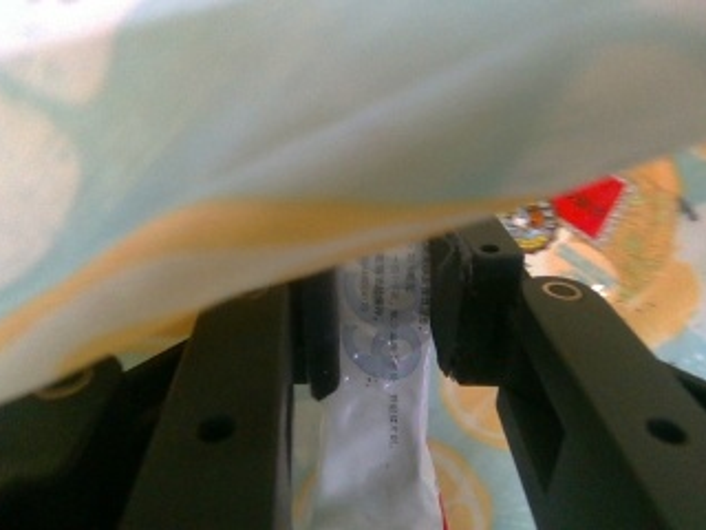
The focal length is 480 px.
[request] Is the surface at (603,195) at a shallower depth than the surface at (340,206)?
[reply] No
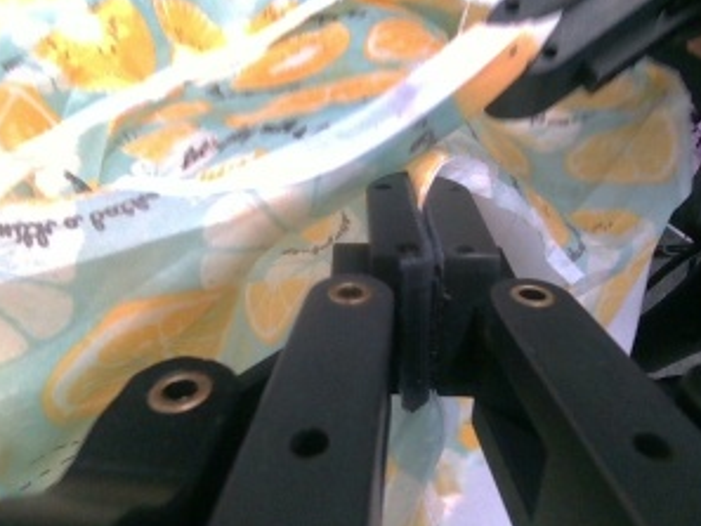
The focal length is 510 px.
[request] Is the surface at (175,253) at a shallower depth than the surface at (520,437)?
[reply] No
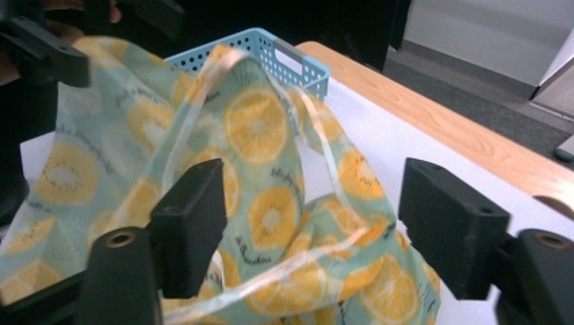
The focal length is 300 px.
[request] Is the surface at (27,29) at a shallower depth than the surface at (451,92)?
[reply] Yes
